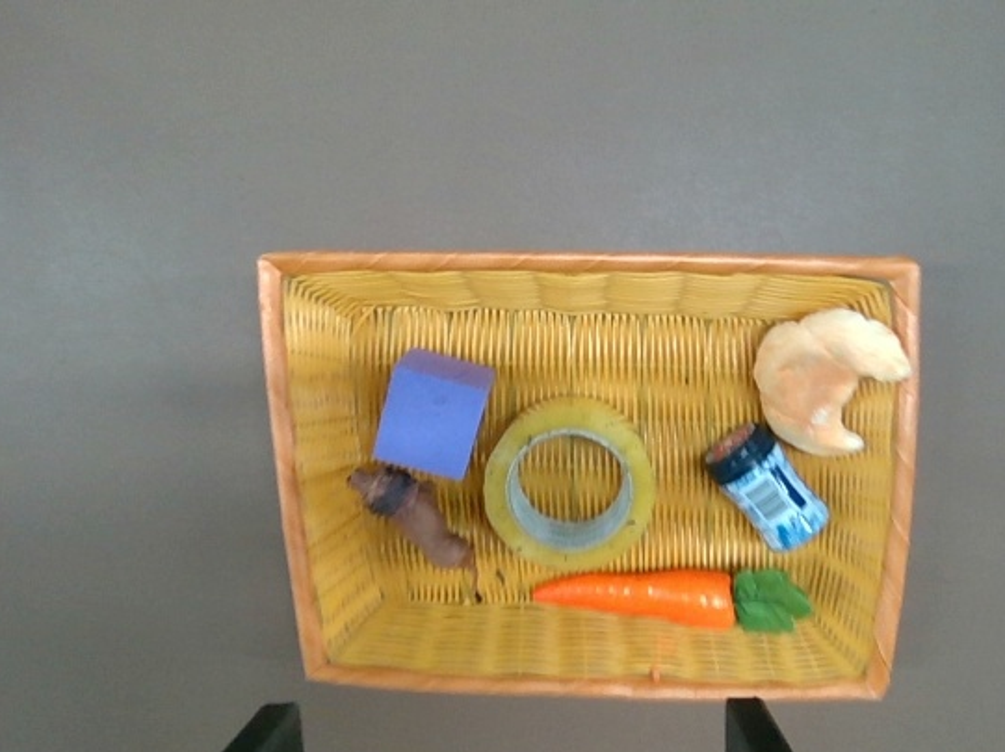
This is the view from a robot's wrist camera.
Checking: how far is the tape seen at [573, 546] from the brown basket seen at [647, 335]? Reply in plain English.
Estimated: 15.1 centimeters.

How much distance separates the camera from the purple block? Reply in plain English.
It's roughly 43.4 centimeters from the lens.

To grasp the tape, what opening width is needed? Reply in plain English.
Probably around 10.8 centimeters.

Hey, how wide's the purple block? Reply in plain English.
My estimate is 5.8 centimeters.

